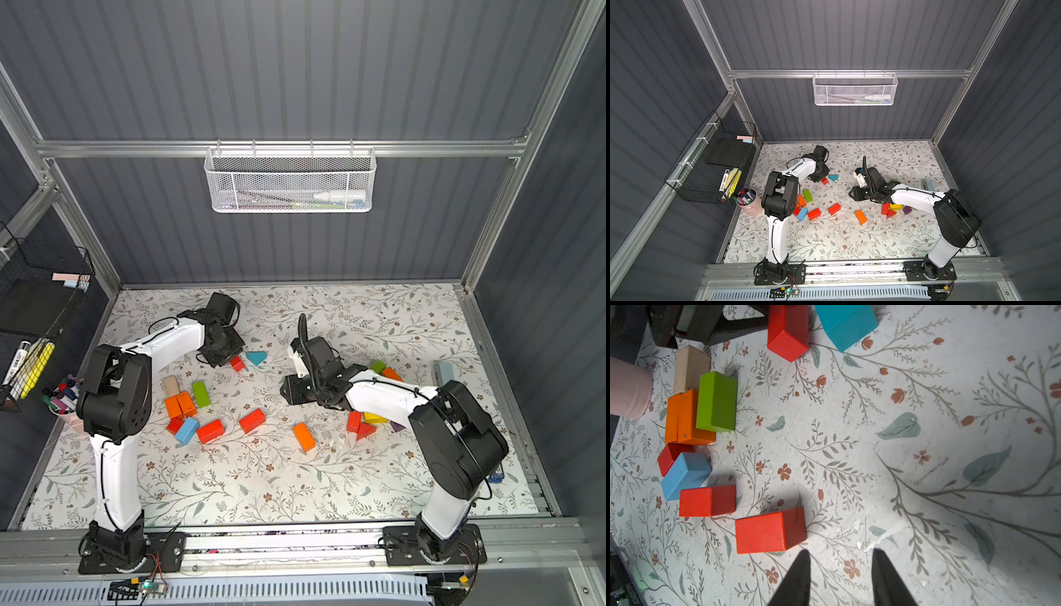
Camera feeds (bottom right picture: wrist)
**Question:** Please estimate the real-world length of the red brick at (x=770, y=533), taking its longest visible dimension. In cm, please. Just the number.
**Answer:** 6.5

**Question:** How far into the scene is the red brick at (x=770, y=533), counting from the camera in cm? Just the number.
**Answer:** 16.6

